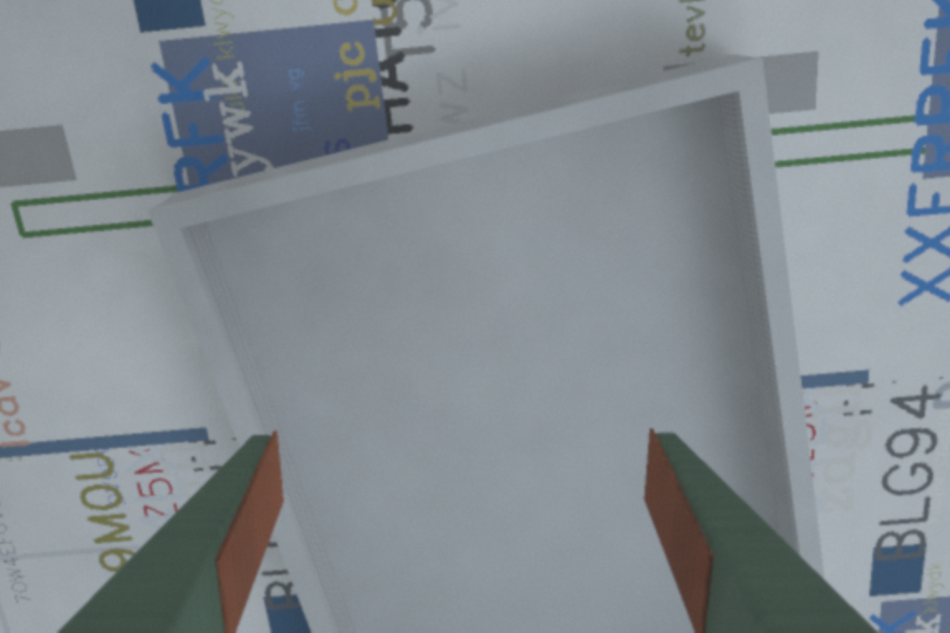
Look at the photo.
Prompt: Is the gripper to the left of the tray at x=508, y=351 in the image? Yes or no?
Response: yes

Prompt: Move the end effector until it points at the spot at x=242, y=141 — how far in each direction, sideways and vertical? (Unit: centimetres) Reply in plain English.
Response: The lateral and vertical move bringing the gripper in line with the spot at x=242, y=141 is 5.6 centimetres to the left and 5.8 centimetres up.

Prompt: Next target the spot at x=577, y=337: what gripper-frame move gets the fingertips there? (Unit: centimetres) Reply in plain English.
Response: The displacement from the fingertips to the spot at x=577, y=337 in the end-effector frame is 3.1 centimetres to the right, 0.6 centimetres up and 4.9 centimetres forward.

Prompt: What's the remaining forward stroke to the tray? (Unit: centimetres) Reply in plain English.
Response: Ignoring sideways offset, the tray is ahead of the fingertips along the gripper's axis by 4.9 centimetres.

Prompt: Is the spot at x=698, y=399 sitting left or right of the fingertips? Reply in plain English.
Response: The spot at x=698, y=399 lies to the gripper's right.

